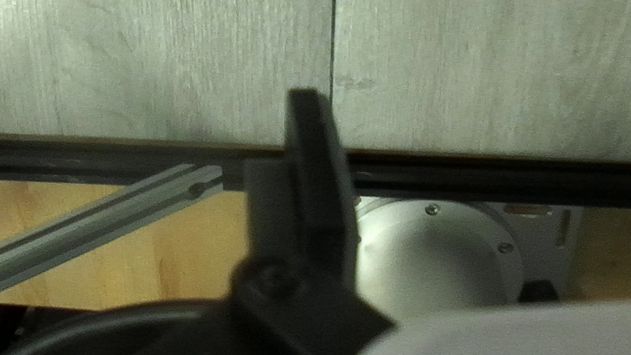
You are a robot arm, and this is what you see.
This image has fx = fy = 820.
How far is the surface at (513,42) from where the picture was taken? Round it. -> Approx. 0.49 metres.
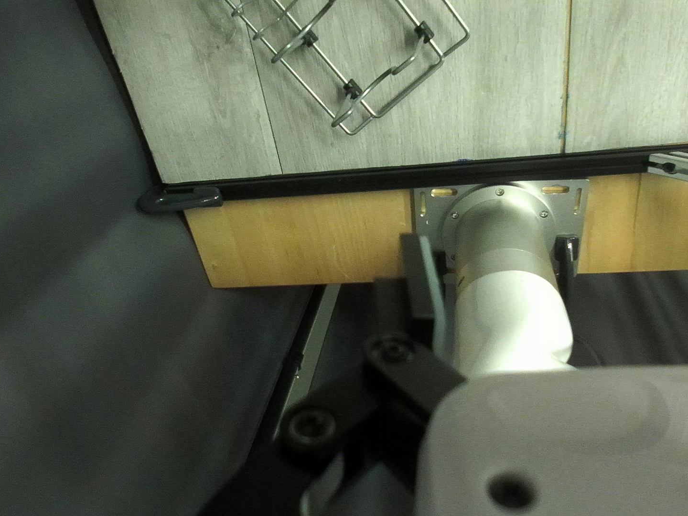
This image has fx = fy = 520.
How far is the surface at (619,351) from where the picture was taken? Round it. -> Approx. 0.88 metres.
